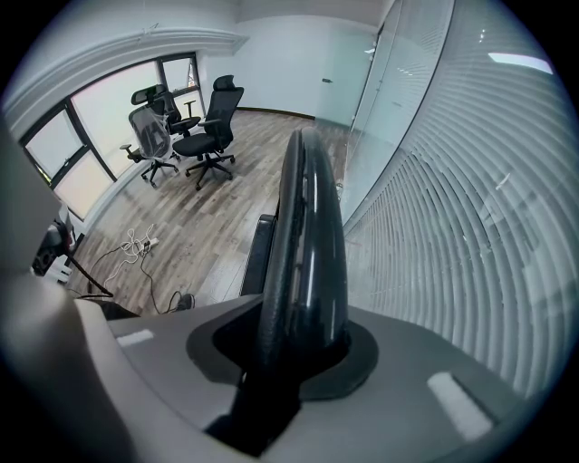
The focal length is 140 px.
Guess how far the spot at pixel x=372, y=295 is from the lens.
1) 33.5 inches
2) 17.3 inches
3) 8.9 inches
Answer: 2
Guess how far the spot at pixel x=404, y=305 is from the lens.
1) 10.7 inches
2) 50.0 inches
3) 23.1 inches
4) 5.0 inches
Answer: 1
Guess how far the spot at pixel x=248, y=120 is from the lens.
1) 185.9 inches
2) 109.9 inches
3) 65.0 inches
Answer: 2
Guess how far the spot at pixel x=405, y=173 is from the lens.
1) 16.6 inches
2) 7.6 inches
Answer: 1
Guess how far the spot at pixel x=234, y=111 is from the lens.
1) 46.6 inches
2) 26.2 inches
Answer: 1
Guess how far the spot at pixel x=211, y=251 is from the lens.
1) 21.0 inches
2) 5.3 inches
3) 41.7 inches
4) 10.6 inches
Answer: 3
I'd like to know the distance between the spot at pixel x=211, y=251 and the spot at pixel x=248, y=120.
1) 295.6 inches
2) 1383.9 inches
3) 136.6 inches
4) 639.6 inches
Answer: 3
